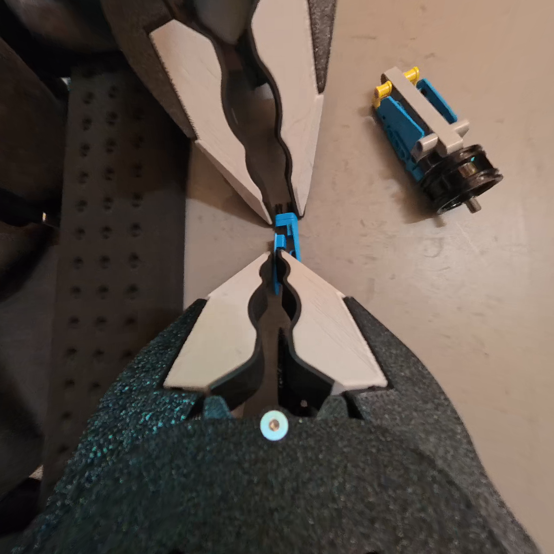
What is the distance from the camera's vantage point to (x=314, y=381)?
0.220 feet

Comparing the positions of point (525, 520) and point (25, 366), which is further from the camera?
point (25, 366)

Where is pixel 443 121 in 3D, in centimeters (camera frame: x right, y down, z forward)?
(8.8, -8.2, 12.3)

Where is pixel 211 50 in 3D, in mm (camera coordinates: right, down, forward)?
(-28, -97, 100)

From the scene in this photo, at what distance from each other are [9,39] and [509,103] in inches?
13.98

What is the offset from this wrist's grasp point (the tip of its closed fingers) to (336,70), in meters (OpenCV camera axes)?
(0.043, -0.129, 0.010)

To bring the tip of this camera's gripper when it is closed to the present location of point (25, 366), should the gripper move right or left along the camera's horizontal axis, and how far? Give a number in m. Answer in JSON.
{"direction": "left", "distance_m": 0.198}

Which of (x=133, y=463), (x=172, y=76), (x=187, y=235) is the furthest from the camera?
(x=187, y=235)

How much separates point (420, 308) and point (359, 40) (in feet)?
0.613

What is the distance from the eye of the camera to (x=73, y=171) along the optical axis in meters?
0.176

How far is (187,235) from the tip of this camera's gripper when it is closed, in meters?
0.072

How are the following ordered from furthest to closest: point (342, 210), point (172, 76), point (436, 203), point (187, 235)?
point (187, 235) → point (342, 210) → point (436, 203) → point (172, 76)

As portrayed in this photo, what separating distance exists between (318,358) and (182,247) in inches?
5.38

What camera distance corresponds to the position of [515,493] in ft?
0.399

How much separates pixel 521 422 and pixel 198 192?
0.242m

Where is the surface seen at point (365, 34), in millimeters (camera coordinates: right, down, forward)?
(61, -168, 161)

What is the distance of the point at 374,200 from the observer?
0.150m

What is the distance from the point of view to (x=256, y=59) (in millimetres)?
101

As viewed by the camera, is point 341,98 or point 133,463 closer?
point 133,463

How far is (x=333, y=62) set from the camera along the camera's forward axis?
0.164 metres

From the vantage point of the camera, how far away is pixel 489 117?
0.141 metres

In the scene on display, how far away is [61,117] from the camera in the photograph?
0.195m

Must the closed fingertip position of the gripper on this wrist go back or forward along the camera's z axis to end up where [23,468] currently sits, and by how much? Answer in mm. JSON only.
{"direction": "forward", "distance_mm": 20}

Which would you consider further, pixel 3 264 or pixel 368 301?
pixel 3 264

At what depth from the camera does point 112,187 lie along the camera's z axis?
168 millimetres

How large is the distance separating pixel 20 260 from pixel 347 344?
0.267 m

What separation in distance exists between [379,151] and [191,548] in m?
0.188
